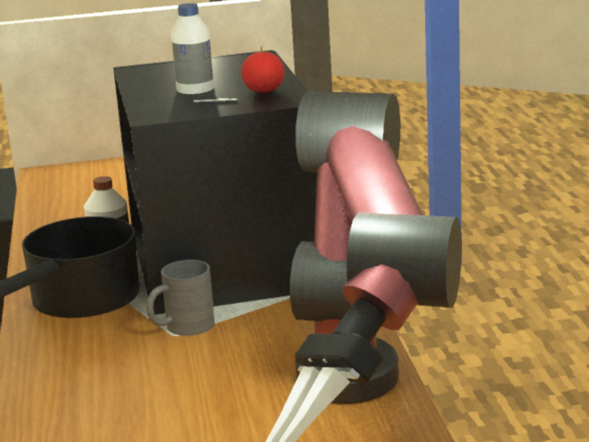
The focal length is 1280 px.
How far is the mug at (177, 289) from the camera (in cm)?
187.6
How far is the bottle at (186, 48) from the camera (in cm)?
190.3
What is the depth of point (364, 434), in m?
1.550
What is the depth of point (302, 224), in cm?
188.8
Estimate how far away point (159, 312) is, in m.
1.892
